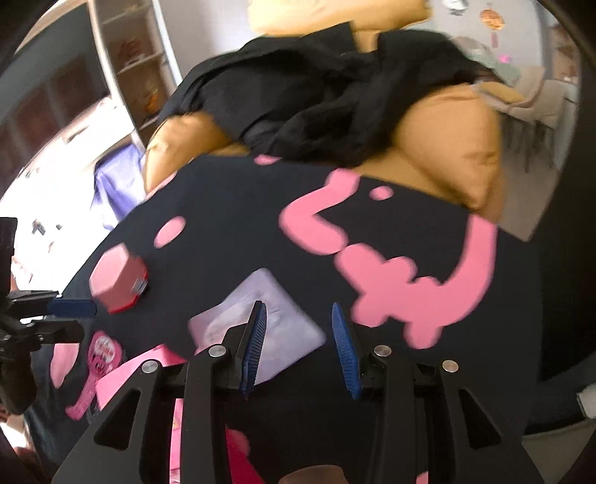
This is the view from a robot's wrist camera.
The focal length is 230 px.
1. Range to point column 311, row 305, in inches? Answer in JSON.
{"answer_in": 6.5}
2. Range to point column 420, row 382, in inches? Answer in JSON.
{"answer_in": 2.4}
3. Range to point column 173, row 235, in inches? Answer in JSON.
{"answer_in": 9.3}
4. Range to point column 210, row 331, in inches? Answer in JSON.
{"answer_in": 6.3}
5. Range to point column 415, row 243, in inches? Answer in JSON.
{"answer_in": 7.4}
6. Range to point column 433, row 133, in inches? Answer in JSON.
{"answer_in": 8.7}
